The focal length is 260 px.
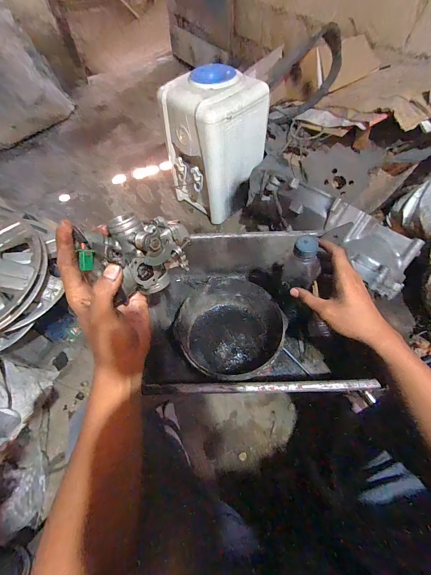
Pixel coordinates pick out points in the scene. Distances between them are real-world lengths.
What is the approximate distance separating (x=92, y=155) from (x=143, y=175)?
457mm

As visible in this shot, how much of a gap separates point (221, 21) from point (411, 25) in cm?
114.1

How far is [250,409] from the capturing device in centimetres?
80.4

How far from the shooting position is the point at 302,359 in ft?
1.709

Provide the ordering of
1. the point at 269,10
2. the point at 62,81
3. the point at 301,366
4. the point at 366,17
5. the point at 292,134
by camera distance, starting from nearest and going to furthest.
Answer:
the point at 301,366, the point at 292,134, the point at 366,17, the point at 269,10, the point at 62,81

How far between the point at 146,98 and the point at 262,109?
1360 mm

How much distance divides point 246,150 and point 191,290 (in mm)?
725

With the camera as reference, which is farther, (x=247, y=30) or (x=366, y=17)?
(x=247, y=30)

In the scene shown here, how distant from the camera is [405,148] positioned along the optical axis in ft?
3.083

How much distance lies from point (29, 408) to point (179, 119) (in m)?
1.042

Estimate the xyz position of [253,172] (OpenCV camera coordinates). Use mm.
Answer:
(161, -494, 1132)

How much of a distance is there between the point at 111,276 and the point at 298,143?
3.484 ft

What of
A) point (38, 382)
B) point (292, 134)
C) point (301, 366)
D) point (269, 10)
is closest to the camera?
point (301, 366)

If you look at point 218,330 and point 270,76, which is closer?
point 218,330

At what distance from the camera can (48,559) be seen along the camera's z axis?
0.252 meters

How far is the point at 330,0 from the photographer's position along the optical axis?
1.306 m

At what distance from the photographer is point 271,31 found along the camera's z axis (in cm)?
157.9

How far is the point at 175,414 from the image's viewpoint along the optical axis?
0.761m

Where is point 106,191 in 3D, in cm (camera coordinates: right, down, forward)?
(-57.4, -50.8, 139.5)

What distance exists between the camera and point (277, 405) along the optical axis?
80.5 centimetres

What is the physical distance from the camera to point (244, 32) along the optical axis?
5.387 feet

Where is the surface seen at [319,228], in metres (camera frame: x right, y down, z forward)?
(0.280, -0.160, 0.711)
